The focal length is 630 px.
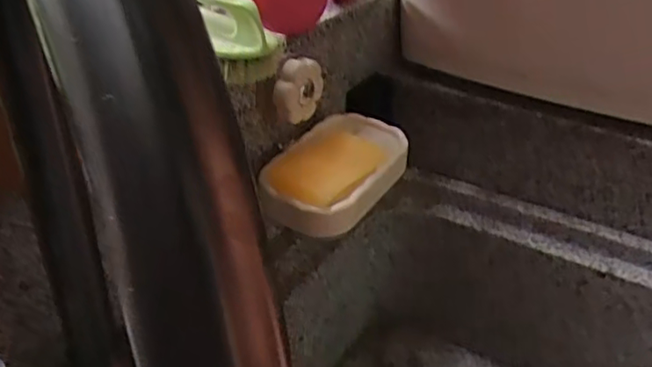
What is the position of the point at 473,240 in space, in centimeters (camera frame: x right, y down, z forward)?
(16.0, 6.1, 68.4)

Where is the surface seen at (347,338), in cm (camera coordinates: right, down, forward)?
(2.5, 18.0, 73.4)

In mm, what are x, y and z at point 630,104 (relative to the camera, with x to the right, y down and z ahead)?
(270, -70, 560)

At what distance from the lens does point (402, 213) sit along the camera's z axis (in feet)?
2.32

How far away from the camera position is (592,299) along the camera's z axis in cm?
63.3

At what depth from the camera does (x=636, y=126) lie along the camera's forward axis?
578 millimetres

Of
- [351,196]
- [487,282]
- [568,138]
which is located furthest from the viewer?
[487,282]

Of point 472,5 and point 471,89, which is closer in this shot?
point 471,89

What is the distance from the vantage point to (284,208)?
48.9cm

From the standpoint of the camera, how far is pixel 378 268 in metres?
0.73

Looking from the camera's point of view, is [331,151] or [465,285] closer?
[331,151]

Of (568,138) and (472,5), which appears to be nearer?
(568,138)

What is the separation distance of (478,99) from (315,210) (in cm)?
25.4

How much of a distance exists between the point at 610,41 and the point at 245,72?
50.7 centimetres

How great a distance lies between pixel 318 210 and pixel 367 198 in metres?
0.04

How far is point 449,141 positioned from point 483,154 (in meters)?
0.04

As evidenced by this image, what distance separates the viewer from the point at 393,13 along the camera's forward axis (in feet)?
2.22

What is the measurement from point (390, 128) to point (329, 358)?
0.30 metres

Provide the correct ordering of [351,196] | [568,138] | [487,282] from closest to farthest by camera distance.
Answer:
[351,196]
[568,138]
[487,282]

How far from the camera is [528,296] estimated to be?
675 mm

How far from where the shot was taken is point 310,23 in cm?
54.0

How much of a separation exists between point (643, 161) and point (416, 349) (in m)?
0.33

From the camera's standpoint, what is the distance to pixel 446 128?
0.68m
